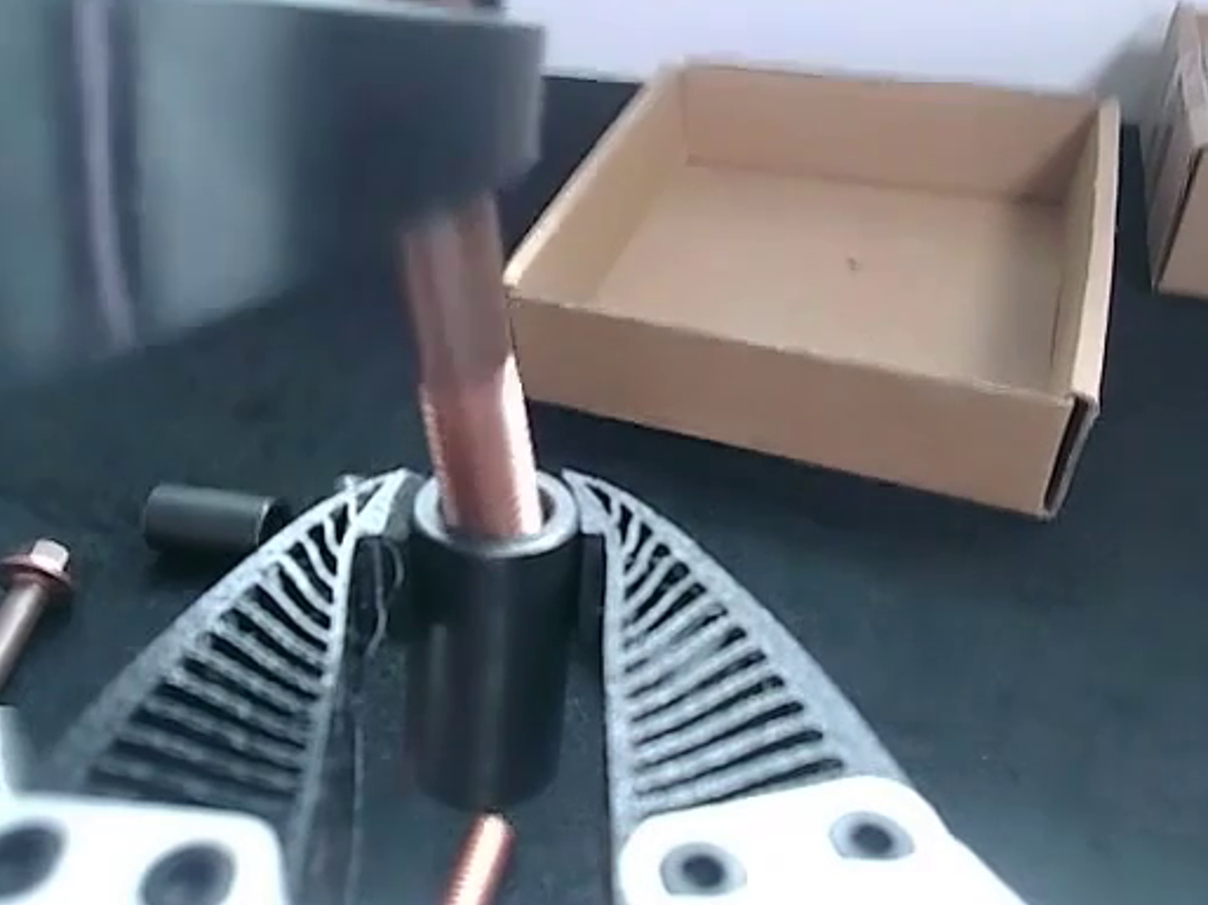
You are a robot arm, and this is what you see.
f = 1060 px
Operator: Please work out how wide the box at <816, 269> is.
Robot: Approx. 6.0 inches
